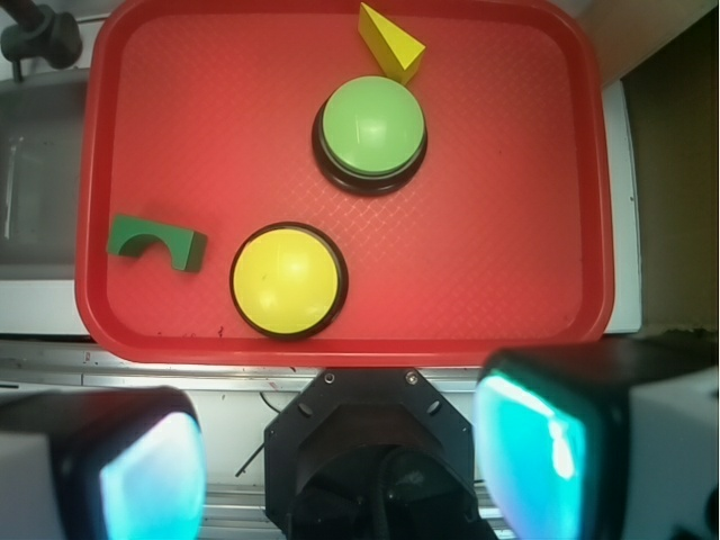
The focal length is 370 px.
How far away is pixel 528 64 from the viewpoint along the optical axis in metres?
0.29

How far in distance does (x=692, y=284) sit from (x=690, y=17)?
0.601 feet

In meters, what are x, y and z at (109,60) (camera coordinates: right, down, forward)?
(-0.184, -0.170, 0.274)

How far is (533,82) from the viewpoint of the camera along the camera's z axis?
0.29 m

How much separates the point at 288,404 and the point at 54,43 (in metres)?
0.34

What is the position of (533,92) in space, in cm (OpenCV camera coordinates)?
(15.6, -14.8, 29.0)

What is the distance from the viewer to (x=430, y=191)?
28.2 centimetres

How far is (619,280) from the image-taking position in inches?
11.37

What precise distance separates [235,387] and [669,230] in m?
0.35

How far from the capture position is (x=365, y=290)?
27.7cm

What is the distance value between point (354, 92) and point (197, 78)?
131 millimetres

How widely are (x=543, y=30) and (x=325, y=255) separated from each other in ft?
0.88

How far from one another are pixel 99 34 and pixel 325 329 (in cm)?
29.4

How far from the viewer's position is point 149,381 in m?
0.27

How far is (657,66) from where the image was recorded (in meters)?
0.26

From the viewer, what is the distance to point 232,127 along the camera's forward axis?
281 mm

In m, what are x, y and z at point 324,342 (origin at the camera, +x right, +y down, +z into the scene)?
(-0.013, 0.049, 0.271)

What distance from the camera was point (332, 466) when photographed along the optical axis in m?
0.20
